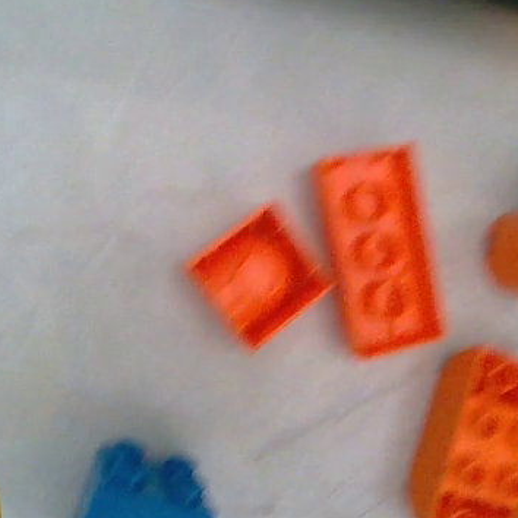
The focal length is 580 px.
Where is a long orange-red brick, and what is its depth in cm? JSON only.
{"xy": [378, 250], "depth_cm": 18.5}
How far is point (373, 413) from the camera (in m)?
0.195
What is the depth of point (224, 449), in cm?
18.1
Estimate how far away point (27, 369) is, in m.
0.165
